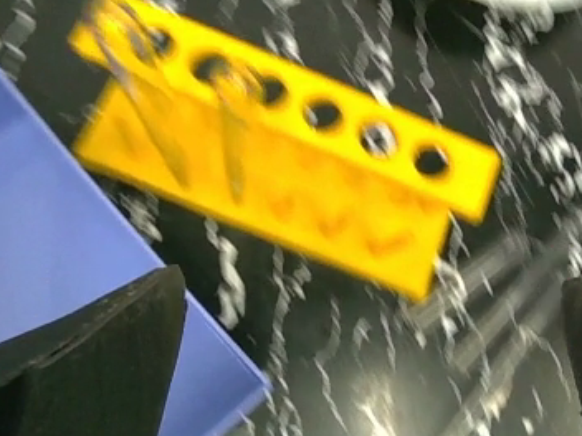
Of the spot at pixel (x=230, y=73) and the spot at pixel (x=548, y=405), the shallower in depth is the spot at pixel (x=230, y=73).
Of the spot at pixel (x=106, y=23) and the spot at pixel (x=442, y=40), the shallower in depth is the spot at pixel (x=106, y=23).
From where the picture was taken, the spot at pixel (x=27, y=179) is about 41.3 cm away.
From the lens, the spot at pixel (x=43, y=227) is about 40.7 cm away.
The spot at pixel (x=204, y=281) has a depth from the camera of 41.0 cm.
A string stretched from the spot at pixel (x=548, y=405) to the spot at pixel (x=106, y=23) would measure 35.1 cm.
